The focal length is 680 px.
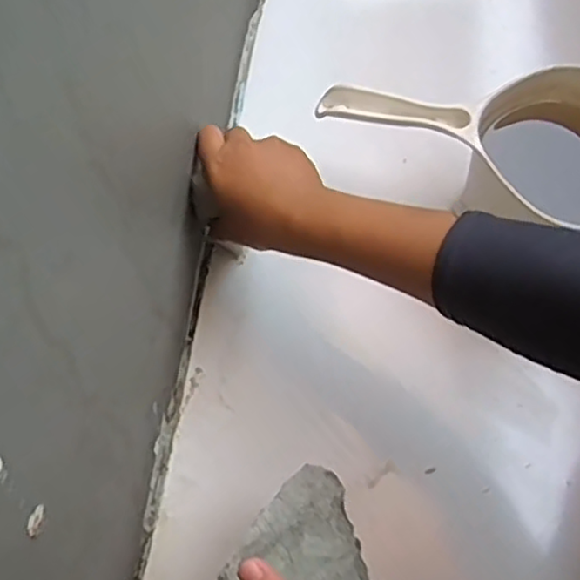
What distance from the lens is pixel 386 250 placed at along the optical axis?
1.322 feet

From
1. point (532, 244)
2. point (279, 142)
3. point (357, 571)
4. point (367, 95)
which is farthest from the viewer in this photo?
point (367, 95)

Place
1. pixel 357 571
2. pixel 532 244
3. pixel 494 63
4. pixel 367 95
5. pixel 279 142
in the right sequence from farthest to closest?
pixel 494 63, pixel 367 95, pixel 279 142, pixel 357 571, pixel 532 244

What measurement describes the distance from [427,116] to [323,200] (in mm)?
149

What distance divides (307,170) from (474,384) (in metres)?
0.218

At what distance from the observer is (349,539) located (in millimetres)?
418

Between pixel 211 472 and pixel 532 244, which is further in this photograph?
pixel 211 472

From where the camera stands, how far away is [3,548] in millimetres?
263

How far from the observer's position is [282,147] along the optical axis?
477mm

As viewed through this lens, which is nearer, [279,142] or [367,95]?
[279,142]

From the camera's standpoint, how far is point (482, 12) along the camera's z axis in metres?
0.774

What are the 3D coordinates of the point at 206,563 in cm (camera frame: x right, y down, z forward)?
(-5.6, 18.1, 49.3)

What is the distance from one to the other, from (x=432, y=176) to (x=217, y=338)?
23.8 centimetres

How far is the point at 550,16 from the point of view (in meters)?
0.750

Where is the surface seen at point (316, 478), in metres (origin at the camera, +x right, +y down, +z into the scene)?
(0.016, 0.107, 0.418)

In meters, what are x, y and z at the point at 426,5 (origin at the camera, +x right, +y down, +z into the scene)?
(0.168, -0.350, 0.788)

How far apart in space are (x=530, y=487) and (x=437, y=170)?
266 mm

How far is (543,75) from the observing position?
0.537 m

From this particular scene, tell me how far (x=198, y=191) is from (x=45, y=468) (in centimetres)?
25.8

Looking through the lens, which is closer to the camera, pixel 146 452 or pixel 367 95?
pixel 146 452

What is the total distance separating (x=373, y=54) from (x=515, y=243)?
0.568 metres

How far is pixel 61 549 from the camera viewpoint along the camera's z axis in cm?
32.7

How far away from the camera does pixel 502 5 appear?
76.2cm
